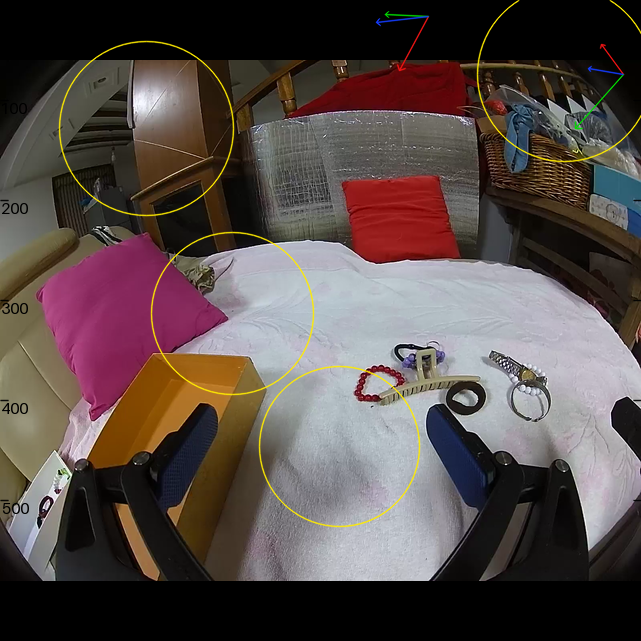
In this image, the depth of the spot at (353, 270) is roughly 58.4cm.
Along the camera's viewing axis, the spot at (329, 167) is 84.6cm out.
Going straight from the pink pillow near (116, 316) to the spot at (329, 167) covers 92.7cm.
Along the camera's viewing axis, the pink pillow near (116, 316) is 36.2cm out.
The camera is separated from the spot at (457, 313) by 41.2cm.
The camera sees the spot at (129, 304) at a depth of 39.0cm.
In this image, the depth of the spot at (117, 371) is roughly 35.0cm.
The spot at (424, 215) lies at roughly 78.1cm from the camera.
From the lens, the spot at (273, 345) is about 41.8cm away.
